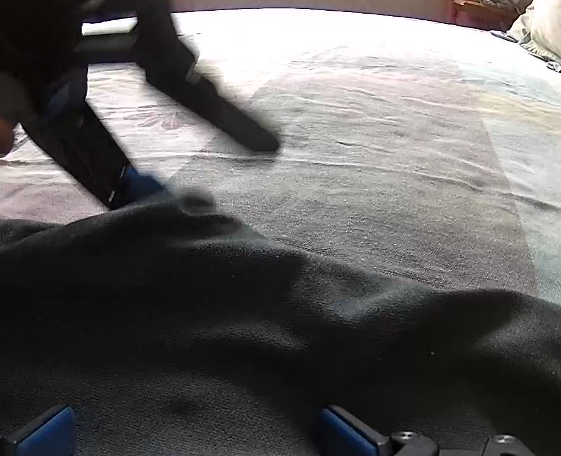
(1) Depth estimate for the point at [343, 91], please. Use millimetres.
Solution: 468 millimetres.
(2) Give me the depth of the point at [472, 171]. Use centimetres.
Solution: 31.7 centimetres.
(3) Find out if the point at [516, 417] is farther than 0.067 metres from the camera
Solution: Yes.
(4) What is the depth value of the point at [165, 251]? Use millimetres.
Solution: 201 millimetres.
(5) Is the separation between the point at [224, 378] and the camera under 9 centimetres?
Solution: No.
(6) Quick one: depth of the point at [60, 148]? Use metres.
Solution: 0.214 metres.
